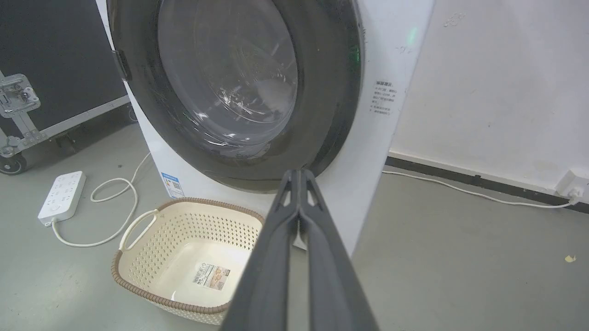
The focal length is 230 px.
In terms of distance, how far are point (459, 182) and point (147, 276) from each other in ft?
3.510

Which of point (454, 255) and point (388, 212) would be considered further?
point (388, 212)

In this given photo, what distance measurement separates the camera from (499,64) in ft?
2.084

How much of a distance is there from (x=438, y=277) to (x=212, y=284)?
58.4 centimetres

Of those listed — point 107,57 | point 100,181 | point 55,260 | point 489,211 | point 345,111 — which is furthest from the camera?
point 107,57

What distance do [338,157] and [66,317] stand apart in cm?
71.2

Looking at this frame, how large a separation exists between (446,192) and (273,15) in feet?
2.777

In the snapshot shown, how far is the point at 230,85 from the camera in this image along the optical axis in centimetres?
46.0

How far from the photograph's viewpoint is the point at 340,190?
439mm

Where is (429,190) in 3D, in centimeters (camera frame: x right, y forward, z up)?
(51.1, 84.3, -9.6)

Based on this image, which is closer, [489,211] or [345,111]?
[345,111]

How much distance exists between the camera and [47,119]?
834mm

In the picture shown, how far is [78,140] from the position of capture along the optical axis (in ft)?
3.555

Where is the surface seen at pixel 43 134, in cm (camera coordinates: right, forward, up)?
(-98.3, 83.2, 12.0)

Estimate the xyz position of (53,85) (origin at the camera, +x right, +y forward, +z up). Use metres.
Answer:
(-0.936, 0.825, 0.309)

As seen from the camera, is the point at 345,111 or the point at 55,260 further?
the point at 55,260

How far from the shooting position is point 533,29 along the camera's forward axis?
0.564 m

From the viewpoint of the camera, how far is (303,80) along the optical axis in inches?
12.50

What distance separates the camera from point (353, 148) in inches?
14.85

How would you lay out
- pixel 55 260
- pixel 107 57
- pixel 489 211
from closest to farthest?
pixel 55 260 → pixel 489 211 → pixel 107 57

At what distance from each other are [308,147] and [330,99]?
8.7 centimetres

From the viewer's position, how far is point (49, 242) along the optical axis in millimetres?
635

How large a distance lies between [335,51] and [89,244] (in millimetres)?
830
